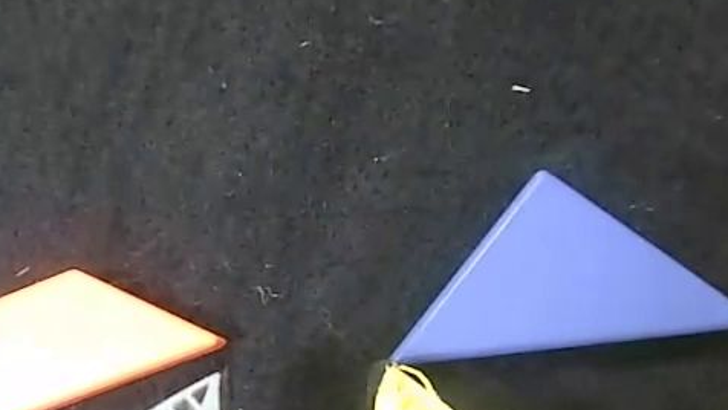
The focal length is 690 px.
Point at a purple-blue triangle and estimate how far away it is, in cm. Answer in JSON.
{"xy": [560, 276], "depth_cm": 13.2}
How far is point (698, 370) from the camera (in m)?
0.136
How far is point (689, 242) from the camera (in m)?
0.139
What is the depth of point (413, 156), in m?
0.149
